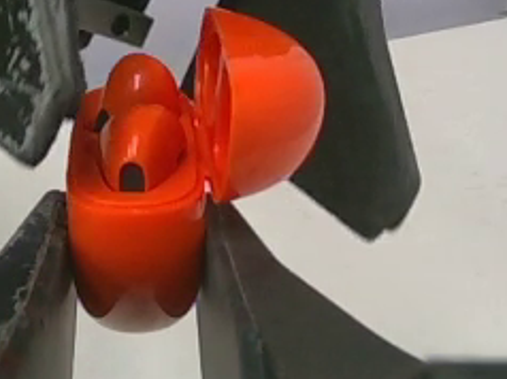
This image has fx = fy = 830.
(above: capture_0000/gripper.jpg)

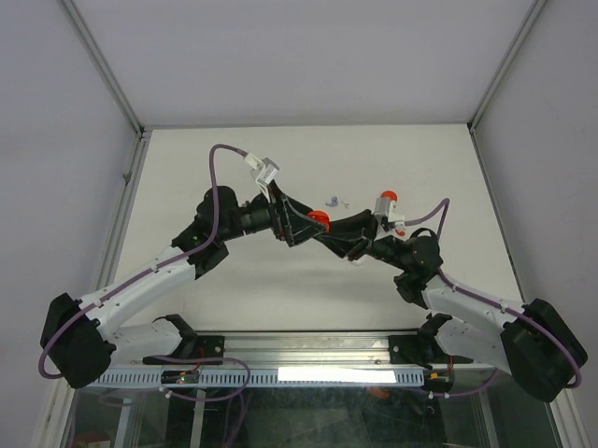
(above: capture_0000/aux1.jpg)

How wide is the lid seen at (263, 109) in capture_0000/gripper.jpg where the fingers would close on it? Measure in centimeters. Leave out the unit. 1.9
